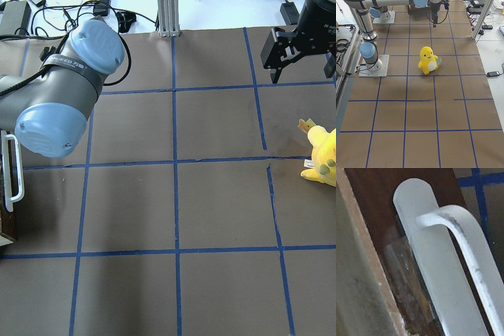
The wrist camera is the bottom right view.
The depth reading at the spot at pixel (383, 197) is twenty-three centimetres.
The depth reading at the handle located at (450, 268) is twenty-three centimetres.
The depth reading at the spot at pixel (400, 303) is twenty-two centimetres.
